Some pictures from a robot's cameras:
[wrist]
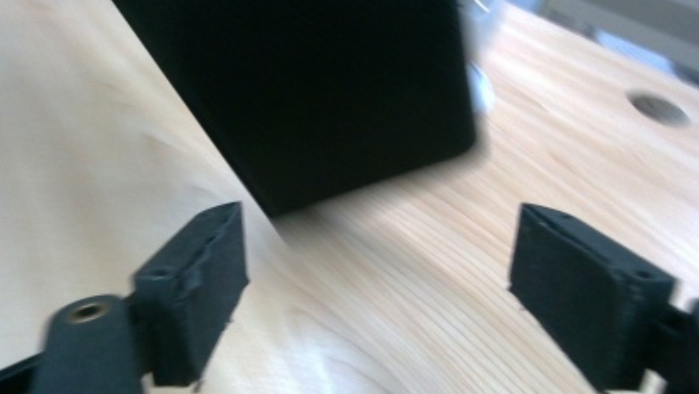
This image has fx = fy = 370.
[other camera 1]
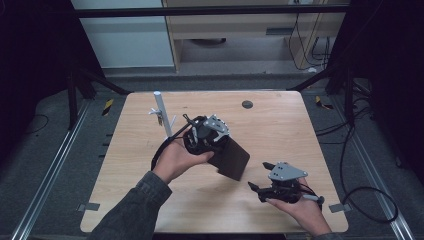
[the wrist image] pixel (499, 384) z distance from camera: 16 cm
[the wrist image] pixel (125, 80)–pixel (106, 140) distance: 7 cm
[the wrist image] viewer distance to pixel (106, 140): 23 cm
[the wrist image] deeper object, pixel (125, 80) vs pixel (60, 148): pixel (125, 80)
